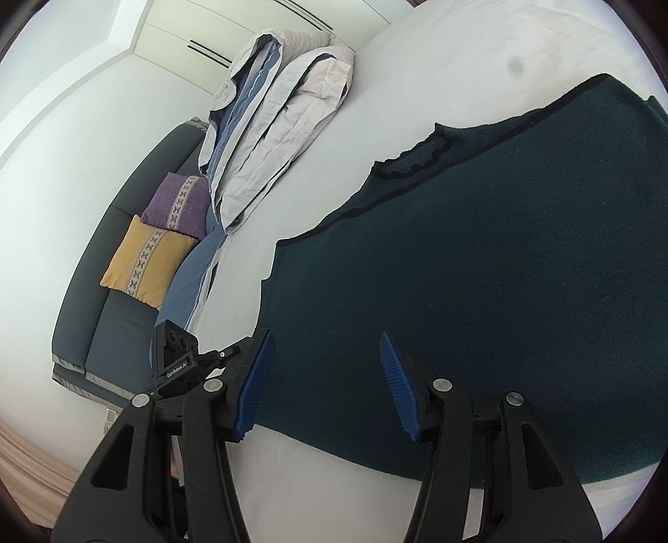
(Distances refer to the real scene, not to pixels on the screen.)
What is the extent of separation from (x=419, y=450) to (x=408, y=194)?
0.215m

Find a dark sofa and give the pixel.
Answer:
[105,309]

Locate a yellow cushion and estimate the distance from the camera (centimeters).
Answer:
(146, 259), 101.2 centimeters

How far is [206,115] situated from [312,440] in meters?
2.582

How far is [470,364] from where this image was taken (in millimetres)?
124

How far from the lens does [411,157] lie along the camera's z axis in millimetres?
253

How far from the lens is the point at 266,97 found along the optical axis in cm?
59.4

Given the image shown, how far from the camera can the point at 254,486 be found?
8.46 inches

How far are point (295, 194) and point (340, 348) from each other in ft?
1.288

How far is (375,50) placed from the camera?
26.78 inches

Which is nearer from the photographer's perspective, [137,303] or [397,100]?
[397,100]

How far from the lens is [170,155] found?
1.393 meters

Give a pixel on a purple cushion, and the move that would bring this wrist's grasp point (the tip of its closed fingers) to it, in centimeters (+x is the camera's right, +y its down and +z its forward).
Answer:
(180, 201), offset (-78.0, -39.7, 105.0)

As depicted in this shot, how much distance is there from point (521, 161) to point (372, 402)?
0.211 metres

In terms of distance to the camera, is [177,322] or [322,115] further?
[177,322]

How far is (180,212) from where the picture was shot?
116.9cm

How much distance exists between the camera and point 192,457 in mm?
44

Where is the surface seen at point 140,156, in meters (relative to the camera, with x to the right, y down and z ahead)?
(-1.431, -0.862, 1.460)

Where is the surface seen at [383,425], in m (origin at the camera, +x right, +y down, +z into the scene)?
(0.038, 0.105, 0.149)

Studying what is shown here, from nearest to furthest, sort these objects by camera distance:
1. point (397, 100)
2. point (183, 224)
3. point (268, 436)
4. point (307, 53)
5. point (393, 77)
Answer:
point (268, 436), point (397, 100), point (393, 77), point (307, 53), point (183, 224)
